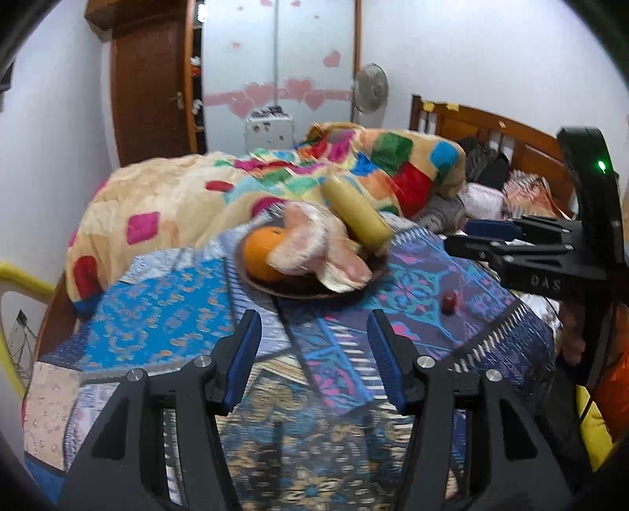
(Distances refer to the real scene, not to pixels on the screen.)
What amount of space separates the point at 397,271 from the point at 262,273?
0.538ft

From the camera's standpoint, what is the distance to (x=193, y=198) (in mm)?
513

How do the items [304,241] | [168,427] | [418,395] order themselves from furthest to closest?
[304,241]
[168,427]
[418,395]

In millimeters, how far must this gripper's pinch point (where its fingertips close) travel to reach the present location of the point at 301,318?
106

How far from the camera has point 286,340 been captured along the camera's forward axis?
20.9cm

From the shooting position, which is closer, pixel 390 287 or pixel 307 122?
pixel 390 287

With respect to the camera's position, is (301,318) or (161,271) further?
(161,271)

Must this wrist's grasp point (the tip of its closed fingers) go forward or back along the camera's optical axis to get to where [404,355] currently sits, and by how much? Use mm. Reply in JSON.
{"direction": "back", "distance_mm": 50}

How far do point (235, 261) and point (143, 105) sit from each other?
260.8 centimetres

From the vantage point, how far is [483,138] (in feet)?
3.36

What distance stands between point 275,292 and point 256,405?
0.359 ft

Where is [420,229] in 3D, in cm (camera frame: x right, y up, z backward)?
(17.2, 4.0, -36.8)

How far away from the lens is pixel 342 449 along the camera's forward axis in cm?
12.5

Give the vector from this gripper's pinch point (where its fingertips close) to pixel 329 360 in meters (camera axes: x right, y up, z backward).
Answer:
(0.013, -0.056, -0.060)

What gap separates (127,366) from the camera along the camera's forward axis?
165mm

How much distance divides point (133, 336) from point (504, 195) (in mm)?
1175

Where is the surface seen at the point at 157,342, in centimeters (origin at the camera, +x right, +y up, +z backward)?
(-16.0, -9.1, -19.5)

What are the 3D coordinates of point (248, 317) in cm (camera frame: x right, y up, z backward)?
(-3.1, -3.0, -10.7)

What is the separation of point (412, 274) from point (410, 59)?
1889 mm

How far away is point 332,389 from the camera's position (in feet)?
0.55

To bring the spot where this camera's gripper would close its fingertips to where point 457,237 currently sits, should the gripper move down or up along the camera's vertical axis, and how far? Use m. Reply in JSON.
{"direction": "up", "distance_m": 0.047}

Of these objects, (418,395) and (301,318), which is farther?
(301,318)

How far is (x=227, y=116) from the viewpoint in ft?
5.46

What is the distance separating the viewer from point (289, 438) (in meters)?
0.13

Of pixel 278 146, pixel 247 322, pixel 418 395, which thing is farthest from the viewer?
pixel 278 146

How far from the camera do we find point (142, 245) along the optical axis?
0.42m

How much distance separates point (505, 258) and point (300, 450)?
7.14 inches
